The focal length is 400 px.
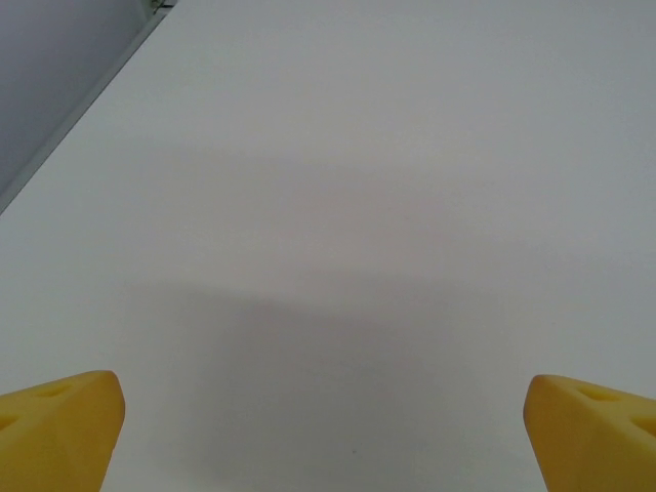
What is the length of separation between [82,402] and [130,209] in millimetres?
192

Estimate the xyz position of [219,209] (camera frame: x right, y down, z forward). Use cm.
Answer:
(-6.4, -2.2, 24.6)

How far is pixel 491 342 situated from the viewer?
0.191 metres

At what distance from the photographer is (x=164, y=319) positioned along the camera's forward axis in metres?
0.206

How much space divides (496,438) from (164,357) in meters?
0.155

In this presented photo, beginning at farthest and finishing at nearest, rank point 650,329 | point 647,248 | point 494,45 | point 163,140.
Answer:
point 494,45
point 163,140
point 647,248
point 650,329

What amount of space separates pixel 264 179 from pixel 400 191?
86 millimetres

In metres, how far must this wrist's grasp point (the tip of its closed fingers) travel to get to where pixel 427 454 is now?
0.098

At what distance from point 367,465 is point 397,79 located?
26.9 cm

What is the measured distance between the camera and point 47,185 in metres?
0.265

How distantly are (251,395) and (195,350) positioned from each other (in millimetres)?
37

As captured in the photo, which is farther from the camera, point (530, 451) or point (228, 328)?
point (228, 328)

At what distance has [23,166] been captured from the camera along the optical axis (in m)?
0.302

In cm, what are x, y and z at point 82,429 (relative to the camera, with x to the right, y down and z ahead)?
(-4.8, 3.7, 7.9)

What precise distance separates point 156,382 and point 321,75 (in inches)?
9.97

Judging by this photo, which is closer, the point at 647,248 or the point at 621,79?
the point at 647,248

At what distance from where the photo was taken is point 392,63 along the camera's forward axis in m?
0.326

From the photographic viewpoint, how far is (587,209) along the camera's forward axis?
0.233 metres

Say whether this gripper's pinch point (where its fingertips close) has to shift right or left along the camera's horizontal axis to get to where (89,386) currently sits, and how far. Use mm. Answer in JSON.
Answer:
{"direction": "left", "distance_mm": 50}

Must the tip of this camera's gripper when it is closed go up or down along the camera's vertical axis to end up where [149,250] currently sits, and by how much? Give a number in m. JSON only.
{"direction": "up", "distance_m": 0.032}

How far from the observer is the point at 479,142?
0.882ft

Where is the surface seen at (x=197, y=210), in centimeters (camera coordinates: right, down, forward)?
(-7.8, -2.2, 24.6)

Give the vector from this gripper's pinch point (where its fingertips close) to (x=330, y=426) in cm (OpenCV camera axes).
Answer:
(0.1, 4.4, 8.0)

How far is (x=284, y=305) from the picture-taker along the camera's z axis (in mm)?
207

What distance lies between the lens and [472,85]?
1.002 ft

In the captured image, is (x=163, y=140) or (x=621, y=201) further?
(x=163, y=140)

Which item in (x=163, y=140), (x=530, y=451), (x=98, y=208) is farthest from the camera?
(x=163, y=140)
